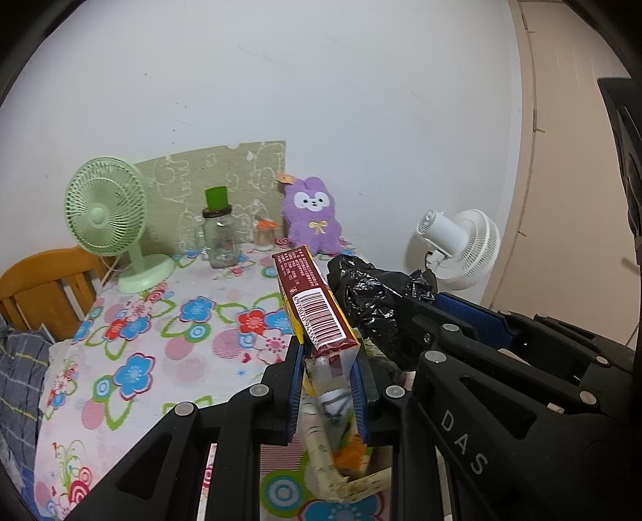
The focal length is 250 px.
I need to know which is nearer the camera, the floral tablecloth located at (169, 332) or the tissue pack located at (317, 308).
tissue pack
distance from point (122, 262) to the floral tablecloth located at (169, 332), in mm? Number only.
425
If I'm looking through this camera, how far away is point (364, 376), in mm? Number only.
86
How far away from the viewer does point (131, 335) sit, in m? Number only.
0.348
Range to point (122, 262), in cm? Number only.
56.9
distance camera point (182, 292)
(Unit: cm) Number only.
46.7
